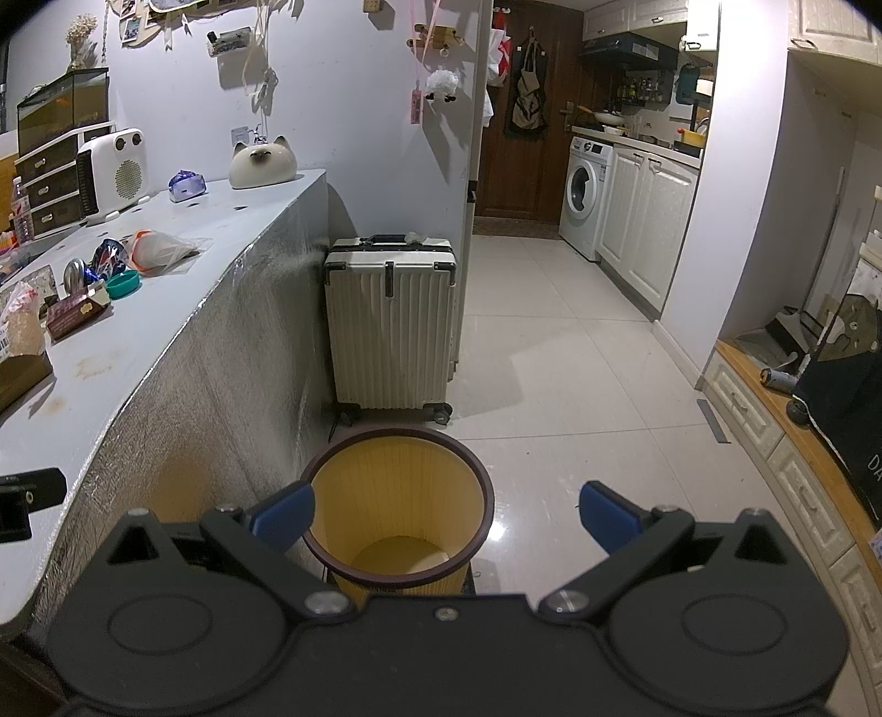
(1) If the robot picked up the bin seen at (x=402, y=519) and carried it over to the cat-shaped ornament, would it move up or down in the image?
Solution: up
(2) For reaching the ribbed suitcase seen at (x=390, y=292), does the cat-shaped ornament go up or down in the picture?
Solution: down
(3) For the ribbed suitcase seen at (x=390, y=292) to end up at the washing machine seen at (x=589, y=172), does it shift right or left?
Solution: right
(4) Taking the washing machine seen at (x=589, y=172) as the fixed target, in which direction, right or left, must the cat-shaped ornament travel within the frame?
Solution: right
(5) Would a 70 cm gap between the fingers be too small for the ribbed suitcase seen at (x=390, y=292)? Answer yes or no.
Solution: No
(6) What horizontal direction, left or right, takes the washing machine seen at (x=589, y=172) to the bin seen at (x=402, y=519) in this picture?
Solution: left
